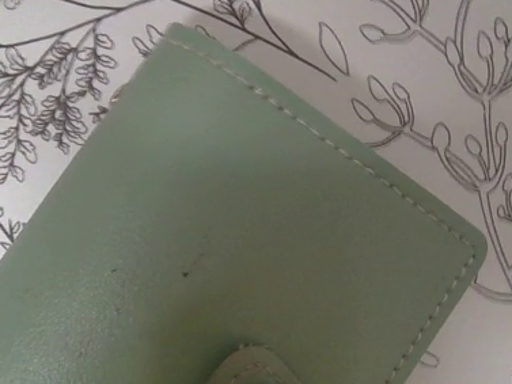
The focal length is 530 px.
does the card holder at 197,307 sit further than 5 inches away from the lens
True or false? False.
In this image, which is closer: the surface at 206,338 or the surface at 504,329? The surface at 206,338.
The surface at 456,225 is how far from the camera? 4.0 inches.
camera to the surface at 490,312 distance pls 4.7 inches.
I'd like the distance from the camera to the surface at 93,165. 3.7 inches.
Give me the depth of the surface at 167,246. 3.7 inches.
